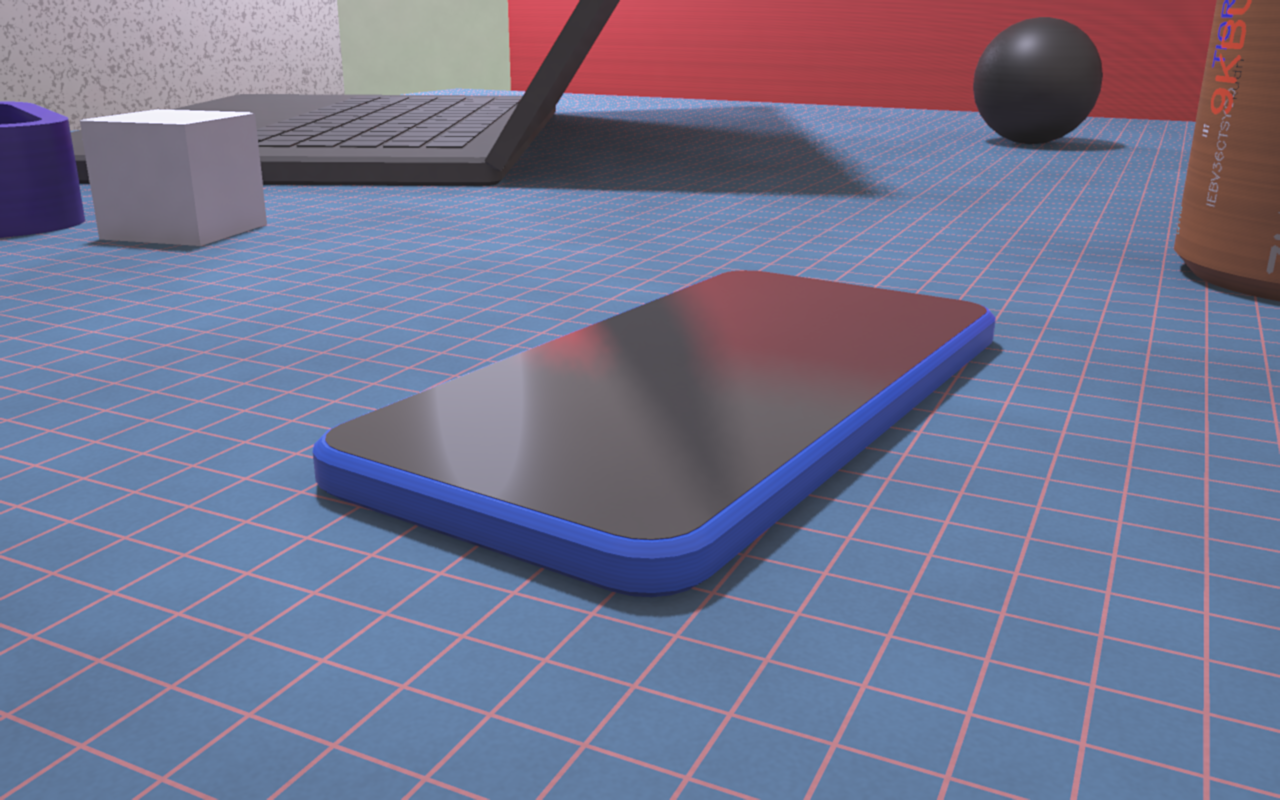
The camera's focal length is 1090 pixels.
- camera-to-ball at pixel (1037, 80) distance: 56.8 centimetres
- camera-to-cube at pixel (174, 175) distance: 33.8 centimetres
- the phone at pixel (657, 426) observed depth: 17.7 centimetres
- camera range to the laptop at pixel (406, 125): 56.1 centimetres
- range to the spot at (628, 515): 14.7 centimetres
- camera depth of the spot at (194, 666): 12.7 centimetres
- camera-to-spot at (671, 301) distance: 25.2 centimetres
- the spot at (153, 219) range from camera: 34.6 centimetres
